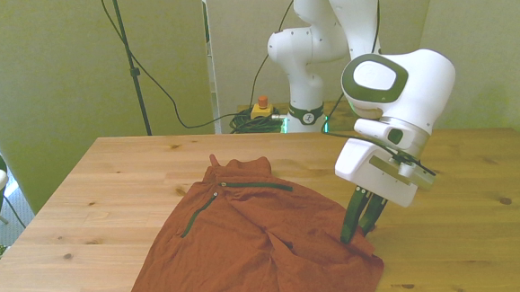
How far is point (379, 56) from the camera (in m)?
0.598
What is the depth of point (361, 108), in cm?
63.1
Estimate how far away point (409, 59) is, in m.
0.584
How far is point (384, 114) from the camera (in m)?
0.595
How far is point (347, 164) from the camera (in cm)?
54.6
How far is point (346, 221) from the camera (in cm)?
60.3
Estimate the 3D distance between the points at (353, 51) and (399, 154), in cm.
26.7
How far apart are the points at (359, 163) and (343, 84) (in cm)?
15.9
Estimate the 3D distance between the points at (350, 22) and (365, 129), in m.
0.279
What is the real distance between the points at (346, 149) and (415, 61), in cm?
18.8
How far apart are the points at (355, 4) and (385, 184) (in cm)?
35.2
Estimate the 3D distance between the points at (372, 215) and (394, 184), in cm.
6.5
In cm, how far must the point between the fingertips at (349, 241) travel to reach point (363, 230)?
3.0
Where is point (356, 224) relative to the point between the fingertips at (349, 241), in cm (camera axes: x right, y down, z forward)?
0.5, -3.4, -2.2
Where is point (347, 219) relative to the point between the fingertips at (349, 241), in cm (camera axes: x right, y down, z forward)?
-0.8, -4.0, -1.4
